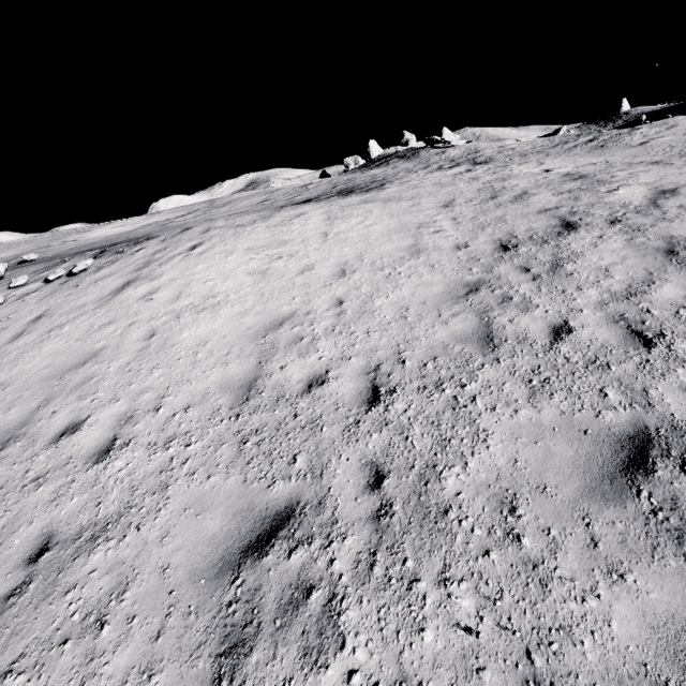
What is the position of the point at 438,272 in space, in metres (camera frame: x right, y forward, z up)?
(2.22, 7.93, 1.62)

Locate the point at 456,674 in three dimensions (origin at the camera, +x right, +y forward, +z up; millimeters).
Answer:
(869, 2635, -2548)

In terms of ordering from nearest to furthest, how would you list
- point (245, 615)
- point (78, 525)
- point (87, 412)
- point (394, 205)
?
point (245, 615) < point (78, 525) < point (87, 412) < point (394, 205)

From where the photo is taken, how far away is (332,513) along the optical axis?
3824 mm

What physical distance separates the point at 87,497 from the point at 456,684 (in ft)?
15.6

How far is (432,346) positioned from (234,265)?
6.29 metres

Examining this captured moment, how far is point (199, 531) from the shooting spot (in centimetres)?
395

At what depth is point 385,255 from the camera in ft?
29.8

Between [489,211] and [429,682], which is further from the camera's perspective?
[489,211]

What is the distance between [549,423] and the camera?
424cm

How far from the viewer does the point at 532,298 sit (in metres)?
6.53

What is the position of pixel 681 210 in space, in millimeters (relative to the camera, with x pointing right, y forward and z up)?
(8835, 8961, 3458)

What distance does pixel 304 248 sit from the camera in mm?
10164

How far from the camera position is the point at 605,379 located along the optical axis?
15.2 ft

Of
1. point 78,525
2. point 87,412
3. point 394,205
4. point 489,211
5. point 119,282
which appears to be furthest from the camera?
point 394,205

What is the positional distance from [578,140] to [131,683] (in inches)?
1349

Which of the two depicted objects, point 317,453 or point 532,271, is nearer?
point 317,453

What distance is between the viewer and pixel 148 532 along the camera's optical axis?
4.05 metres

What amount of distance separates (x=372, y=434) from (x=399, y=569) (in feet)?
5.34

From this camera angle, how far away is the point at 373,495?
3.91m

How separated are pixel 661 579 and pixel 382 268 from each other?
7.01 meters

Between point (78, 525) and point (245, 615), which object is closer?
point (245, 615)

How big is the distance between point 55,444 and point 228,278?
5.11 m
